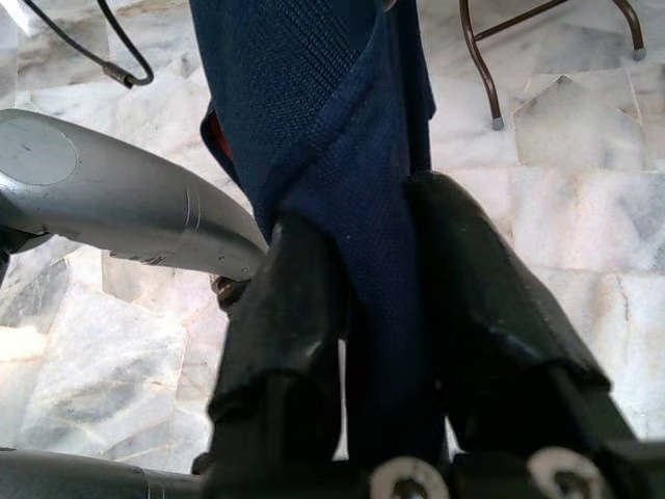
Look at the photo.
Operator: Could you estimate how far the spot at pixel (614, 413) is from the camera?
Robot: 0.072 meters
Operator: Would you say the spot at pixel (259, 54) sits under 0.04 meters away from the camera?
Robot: no
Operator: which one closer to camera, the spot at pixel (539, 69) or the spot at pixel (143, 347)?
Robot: the spot at pixel (143, 347)
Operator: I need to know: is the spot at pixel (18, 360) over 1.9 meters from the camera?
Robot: no
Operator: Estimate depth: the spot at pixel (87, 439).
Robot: 0.854 meters
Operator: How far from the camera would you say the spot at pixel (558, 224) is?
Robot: 0.925 meters
